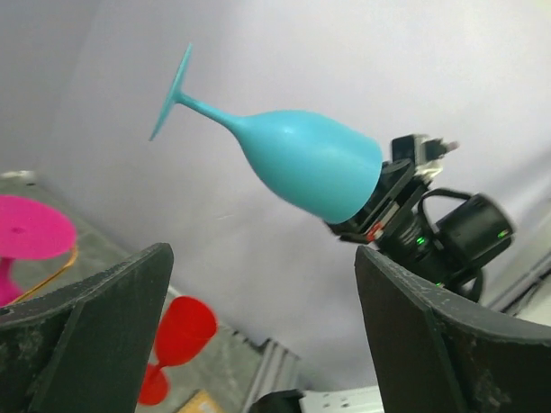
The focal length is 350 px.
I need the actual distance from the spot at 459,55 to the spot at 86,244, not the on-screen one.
about 0.844 m
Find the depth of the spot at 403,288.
about 0.103 m
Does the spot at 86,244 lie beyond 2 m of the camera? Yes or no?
no
